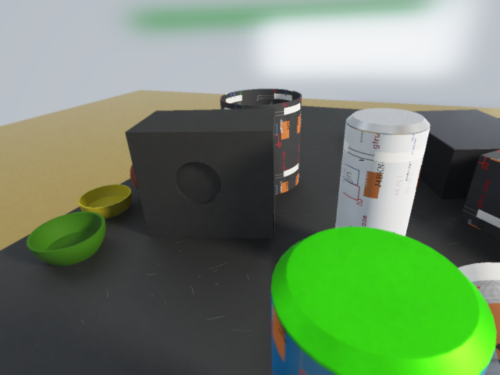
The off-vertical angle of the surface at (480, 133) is 90 degrees.
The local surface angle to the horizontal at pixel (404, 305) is 0 degrees.
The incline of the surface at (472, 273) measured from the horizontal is 35 degrees.
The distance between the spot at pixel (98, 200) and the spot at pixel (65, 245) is 0.10m.
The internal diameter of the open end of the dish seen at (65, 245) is 0.06m.
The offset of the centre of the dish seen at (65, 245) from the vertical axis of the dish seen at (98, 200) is 0.08m.
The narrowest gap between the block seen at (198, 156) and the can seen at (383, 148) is 0.06m.
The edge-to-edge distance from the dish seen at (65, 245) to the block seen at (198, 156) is 0.04m.
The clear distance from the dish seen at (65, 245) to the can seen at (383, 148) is 0.22m.
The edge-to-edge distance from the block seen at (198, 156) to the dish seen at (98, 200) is 0.04m.
